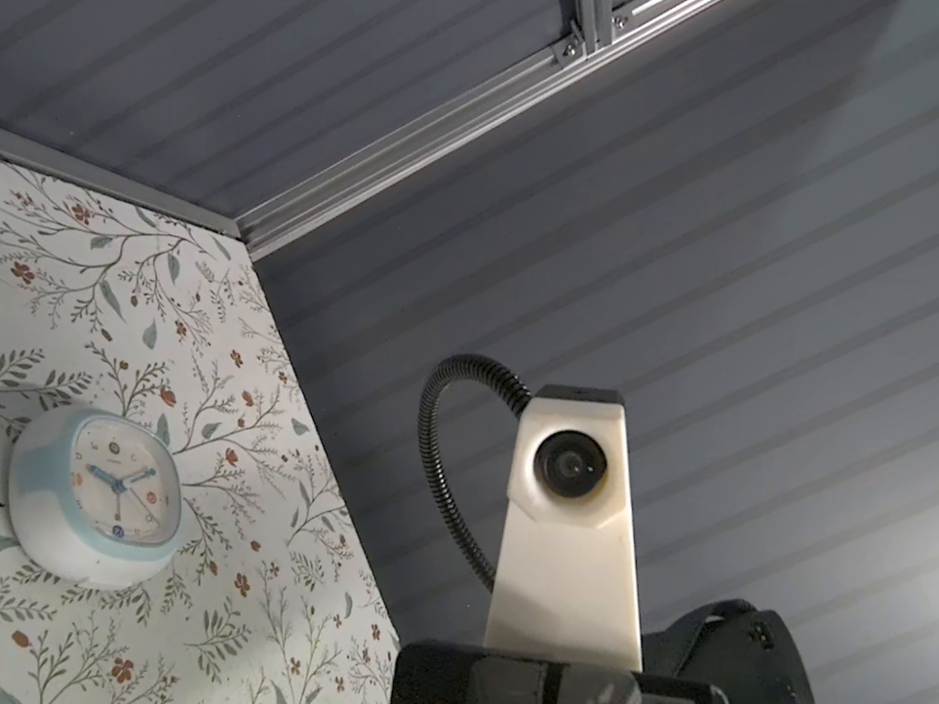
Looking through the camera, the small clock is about 38.4 centimeters away.
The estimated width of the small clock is 9.8 centimeters.
